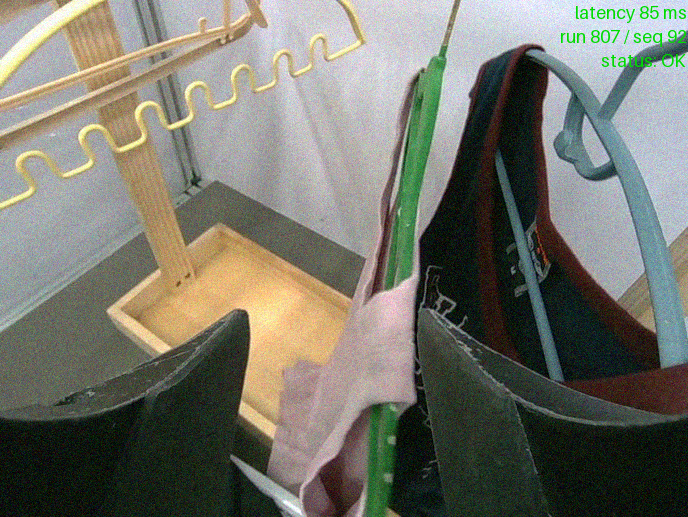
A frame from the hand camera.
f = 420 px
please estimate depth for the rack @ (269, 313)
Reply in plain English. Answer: I'd say 691 mm.
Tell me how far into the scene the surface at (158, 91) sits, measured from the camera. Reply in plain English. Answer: I'd say 769 mm.
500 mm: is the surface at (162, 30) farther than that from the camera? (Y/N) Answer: Y
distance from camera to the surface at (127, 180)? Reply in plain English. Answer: The surface at (127, 180) sits about 515 mm away.
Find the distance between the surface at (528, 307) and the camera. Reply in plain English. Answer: I'd say 261 mm.
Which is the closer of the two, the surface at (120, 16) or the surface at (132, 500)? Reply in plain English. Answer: The surface at (132, 500) is closer to the camera.
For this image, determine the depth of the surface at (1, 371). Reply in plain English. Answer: It's roughly 602 mm from the lens.
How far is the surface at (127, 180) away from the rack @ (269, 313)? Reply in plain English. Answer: approx 293 mm
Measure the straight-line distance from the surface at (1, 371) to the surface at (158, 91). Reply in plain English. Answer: 523 mm
